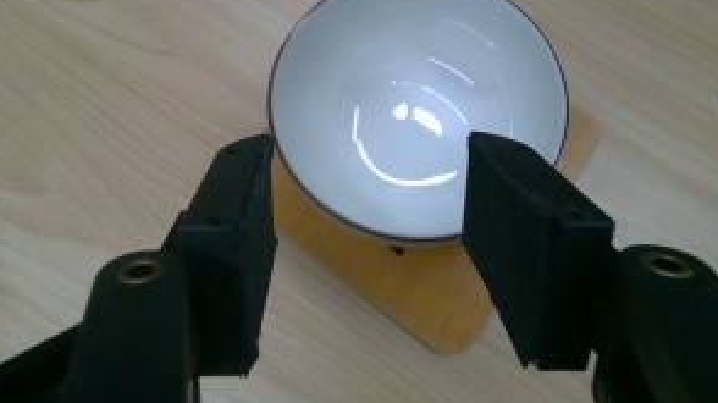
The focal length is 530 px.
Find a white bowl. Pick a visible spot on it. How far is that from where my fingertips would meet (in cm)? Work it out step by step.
Where the fingertips would meet: pixel (368, 169), depth ≈ 11.2 cm
White bowl: pixel (418, 64), depth ≈ 22.2 cm
Ahead = object depth − fingertip depth = 22.2 − 11.2 = 11.0 cm
Right of the fingertips ≈ 3.0 cm
Down from the fingertips ≈ -3.8 cm
Straight-line distance = √(ahead² + right² + down²) = √(11.0² + 3.0² + (-3.8)²) = 12.0 cm
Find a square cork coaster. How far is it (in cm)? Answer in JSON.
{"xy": [423, 284], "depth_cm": 24.6}
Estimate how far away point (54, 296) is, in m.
0.260
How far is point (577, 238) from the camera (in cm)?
7.0
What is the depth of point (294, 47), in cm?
21.7
